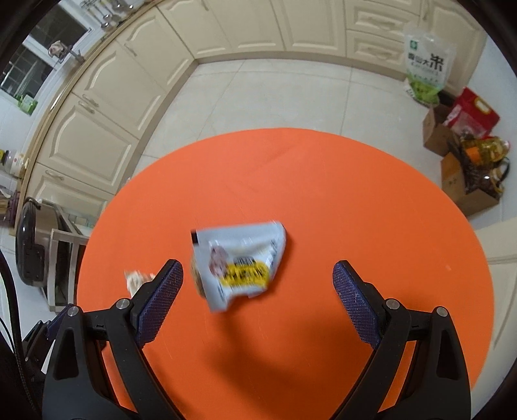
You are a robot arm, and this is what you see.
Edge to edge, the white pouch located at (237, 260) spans 53 mm.
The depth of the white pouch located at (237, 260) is 118 mm.
